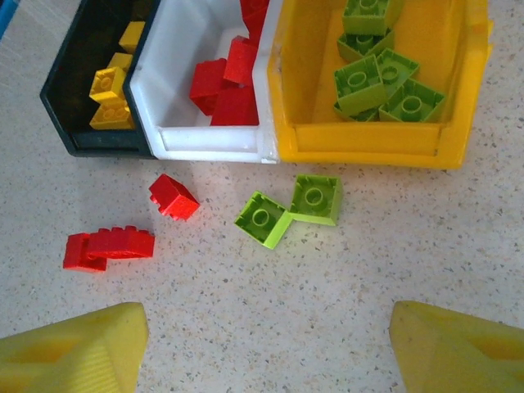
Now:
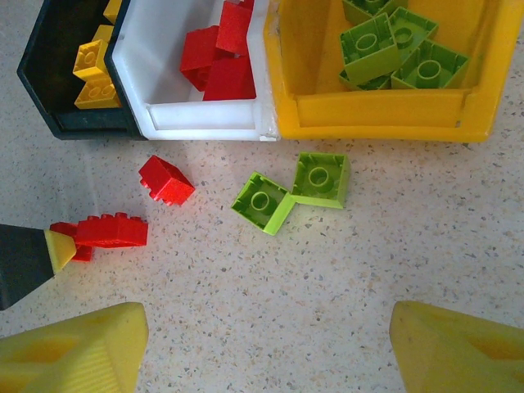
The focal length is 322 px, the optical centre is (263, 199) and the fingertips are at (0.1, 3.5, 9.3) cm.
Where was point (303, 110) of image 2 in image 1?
[301, 137]
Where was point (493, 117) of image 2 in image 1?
[464, 148]
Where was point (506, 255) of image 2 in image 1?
[479, 269]
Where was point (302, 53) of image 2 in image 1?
[300, 87]
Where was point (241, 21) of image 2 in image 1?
[246, 57]
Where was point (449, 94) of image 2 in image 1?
[427, 127]
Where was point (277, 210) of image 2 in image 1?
[276, 226]
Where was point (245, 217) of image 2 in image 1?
[246, 232]
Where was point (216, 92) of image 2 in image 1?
[222, 118]
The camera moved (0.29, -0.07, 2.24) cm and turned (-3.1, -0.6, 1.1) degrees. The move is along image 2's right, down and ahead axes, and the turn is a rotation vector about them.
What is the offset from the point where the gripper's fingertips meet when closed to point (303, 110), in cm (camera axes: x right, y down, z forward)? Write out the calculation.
Same point in image 1: (301, 137)
Lens distortion: small
Without the rotation = (301, 137) rotated by (3.1, 0.6, -1.1) degrees = (304, 118)
Parallax in y = 118 - 110 = 8 px, too small to triangulate
Depth ≈ 19.9 cm
Right of the camera = (x - centre x) × depth / focal length = (303 - 263) × 19.9 / 322 = 2.5 cm
Down from the camera = (y - centre y) × depth / focal length = (110 - 199) × 19.9 / 322 = -5.5 cm
Offset = (right, down, depth) - fingertips = (2.5, -5.5, 19.9) - (0.1, 3.5, 9.3) = (2.4, -9.0, 10.6) cm
Between the fingers? no
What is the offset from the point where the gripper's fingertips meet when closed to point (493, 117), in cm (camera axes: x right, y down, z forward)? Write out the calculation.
Same point in image 1: (464, 148)
Lens distortion: small
Without the rotation = (464, 148) rotated by (3.1, 0.6, -1.1) degrees = (470, 126)
Parallax in x = 470 - 493 = -23 px
Pixels from centre = 470 - 263 = 207 px
Depth = (focal length × move right - pixels from centre × move ahead) / parallax = (322 × 0.29 - 207 × 2.24) / (-23) = (93.38 - 463.68) / (-23) = -370.3 / (-23) = 16.1 cm
Right of the camera ≈ 11.7 cm
Down from the camera ≈ -4.2 cm
Offset = (right, down, depth) - fingertips = (11.7, -4.2, 16.1) - (0.1, 3.5, 9.3) = (11.6, -7.7, 6.8) cm
Between the fingers? no
